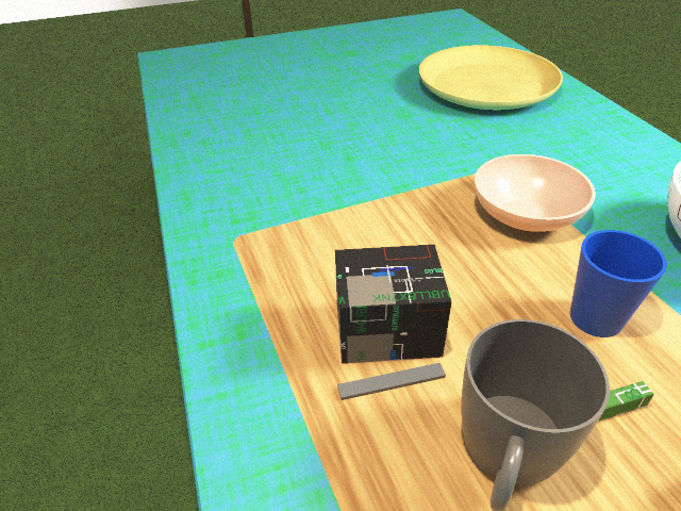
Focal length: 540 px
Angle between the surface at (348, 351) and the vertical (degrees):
0
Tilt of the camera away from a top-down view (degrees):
49
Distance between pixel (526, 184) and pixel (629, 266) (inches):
8
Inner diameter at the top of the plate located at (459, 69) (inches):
9
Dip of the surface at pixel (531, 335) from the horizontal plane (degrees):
88
